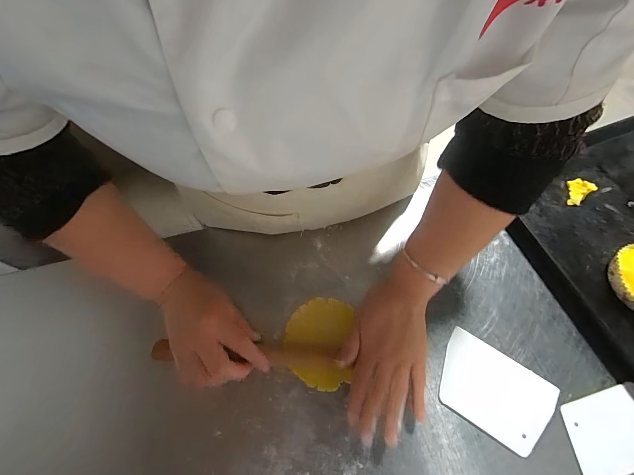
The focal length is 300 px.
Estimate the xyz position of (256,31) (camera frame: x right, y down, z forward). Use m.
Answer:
(-0.028, -0.095, 0.137)

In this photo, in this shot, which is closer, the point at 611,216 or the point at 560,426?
the point at 560,426

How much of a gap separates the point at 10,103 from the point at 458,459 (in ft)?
1.69

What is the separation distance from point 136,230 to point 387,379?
0.32 meters

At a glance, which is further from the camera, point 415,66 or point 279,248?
point 279,248

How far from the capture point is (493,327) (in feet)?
1.32

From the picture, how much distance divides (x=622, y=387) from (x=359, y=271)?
0.35 metres

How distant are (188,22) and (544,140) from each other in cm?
27.8

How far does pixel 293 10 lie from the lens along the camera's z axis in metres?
0.13

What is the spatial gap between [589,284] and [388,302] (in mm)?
309

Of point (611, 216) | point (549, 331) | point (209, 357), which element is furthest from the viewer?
point (611, 216)

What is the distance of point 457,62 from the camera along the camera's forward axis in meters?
0.16

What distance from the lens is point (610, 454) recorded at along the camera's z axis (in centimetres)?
33.3

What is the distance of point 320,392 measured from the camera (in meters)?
0.36

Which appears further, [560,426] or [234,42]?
[560,426]

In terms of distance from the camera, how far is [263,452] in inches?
13.15

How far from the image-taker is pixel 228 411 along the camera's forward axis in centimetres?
35.0

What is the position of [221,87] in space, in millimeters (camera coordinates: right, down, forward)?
(-48, -76, 152)

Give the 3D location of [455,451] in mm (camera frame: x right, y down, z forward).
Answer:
(156, 242, 337)

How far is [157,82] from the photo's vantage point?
0.15 m

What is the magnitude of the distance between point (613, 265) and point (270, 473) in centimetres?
52.6

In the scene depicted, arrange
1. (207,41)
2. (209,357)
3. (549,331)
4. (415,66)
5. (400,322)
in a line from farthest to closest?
(549,331)
(400,322)
(209,357)
(415,66)
(207,41)

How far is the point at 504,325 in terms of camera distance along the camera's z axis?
404 mm
